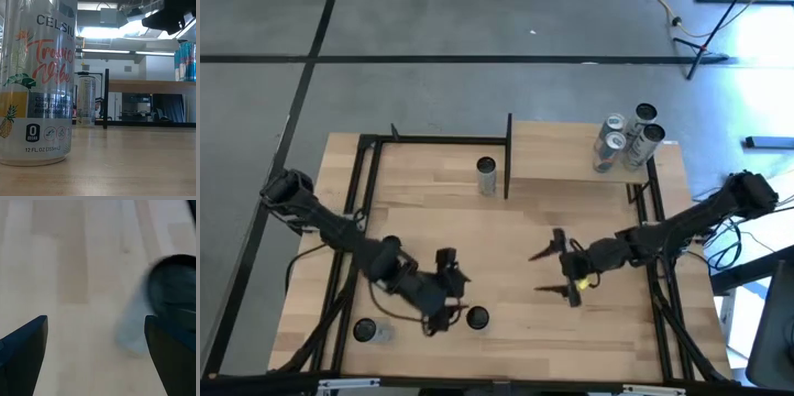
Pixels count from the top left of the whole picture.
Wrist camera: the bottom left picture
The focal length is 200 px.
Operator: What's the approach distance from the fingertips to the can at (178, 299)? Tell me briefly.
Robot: Estimated 1.4 cm.
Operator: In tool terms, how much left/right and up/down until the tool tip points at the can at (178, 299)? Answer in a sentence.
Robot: Translate 5.1 cm to the right and 0.9 cm up.
